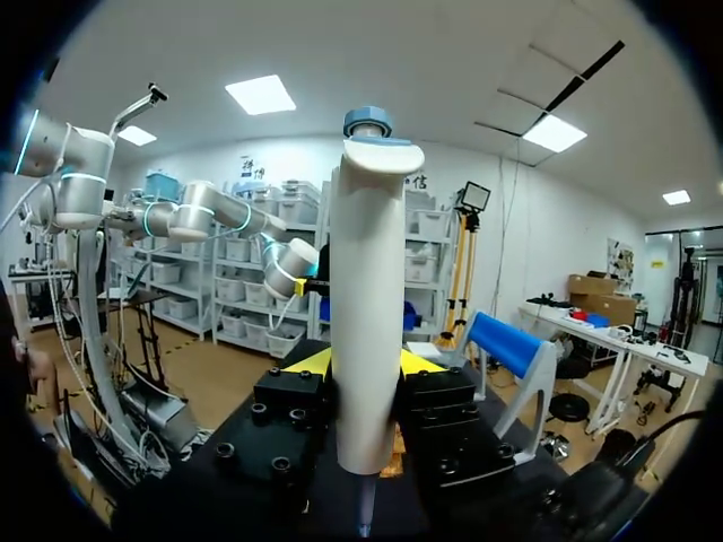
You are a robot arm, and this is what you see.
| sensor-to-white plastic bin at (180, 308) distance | 226.4 centimeters |
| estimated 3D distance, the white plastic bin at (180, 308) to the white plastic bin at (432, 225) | 305.4 centimeters |
